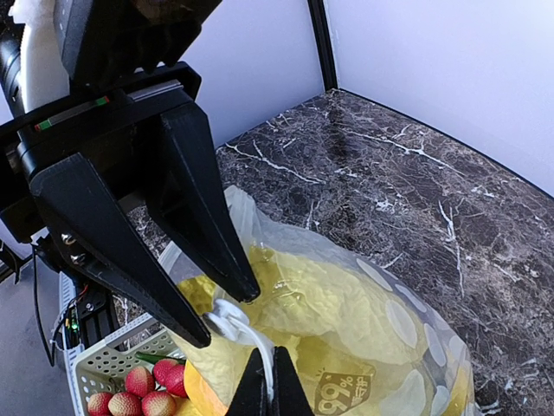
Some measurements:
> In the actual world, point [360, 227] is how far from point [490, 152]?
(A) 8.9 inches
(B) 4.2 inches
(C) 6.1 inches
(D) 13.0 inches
D
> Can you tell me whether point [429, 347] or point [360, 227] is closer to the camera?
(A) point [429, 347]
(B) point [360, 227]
A
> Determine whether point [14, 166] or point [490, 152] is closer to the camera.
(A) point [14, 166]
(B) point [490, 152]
A
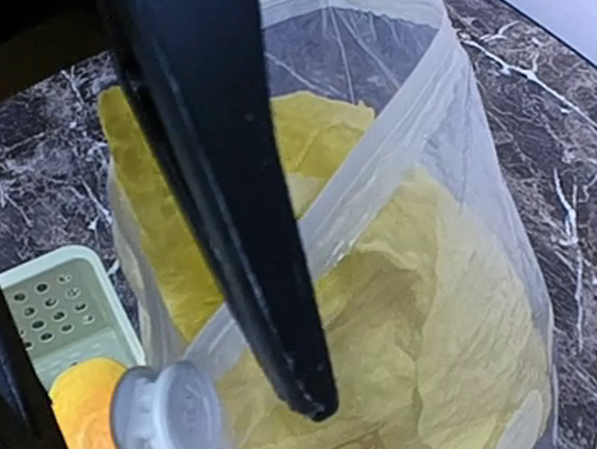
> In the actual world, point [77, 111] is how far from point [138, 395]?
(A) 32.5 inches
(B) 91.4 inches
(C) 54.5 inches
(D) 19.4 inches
D
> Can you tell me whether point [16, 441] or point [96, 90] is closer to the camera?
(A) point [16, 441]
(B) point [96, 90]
A
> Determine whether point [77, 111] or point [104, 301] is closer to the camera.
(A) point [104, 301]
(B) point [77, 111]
A
